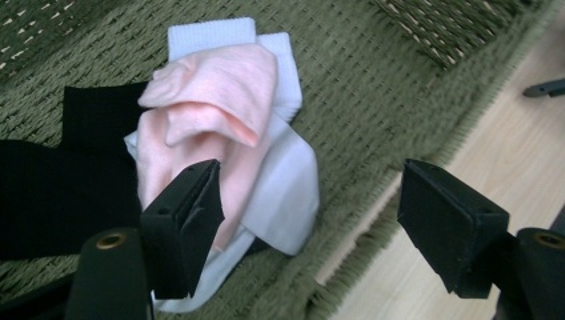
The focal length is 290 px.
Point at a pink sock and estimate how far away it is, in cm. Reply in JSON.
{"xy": [215, 100], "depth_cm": 17.5}
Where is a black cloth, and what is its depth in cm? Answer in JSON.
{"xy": [59, 180], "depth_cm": 19.1}
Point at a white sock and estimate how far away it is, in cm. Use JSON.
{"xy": [287, 187], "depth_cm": 21.8}
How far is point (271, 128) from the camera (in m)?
0.217
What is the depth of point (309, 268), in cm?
16.2
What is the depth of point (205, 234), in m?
0.088
